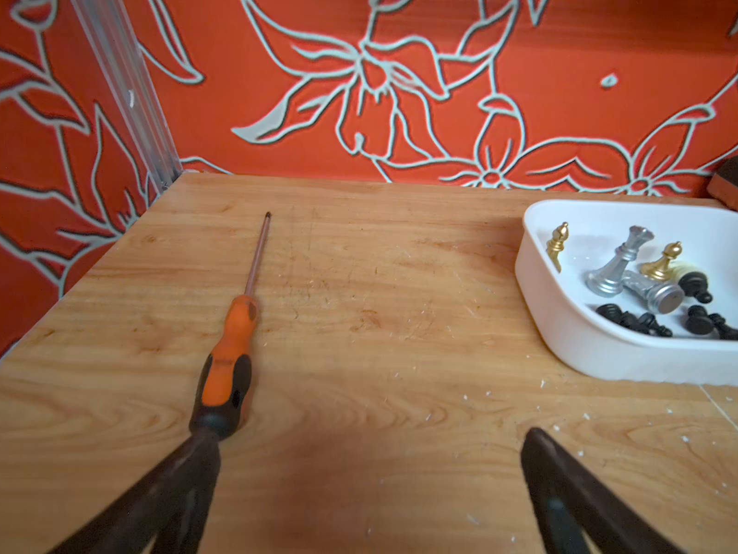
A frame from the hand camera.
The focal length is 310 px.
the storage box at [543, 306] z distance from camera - 25.5 centimetres
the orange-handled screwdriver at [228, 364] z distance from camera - 21.2 centimetres
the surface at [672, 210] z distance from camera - 31.0 centimetres
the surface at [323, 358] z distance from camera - 25.5 centimetres
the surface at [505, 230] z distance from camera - 38.6 centimetres
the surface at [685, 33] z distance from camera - 36.5 centimetres
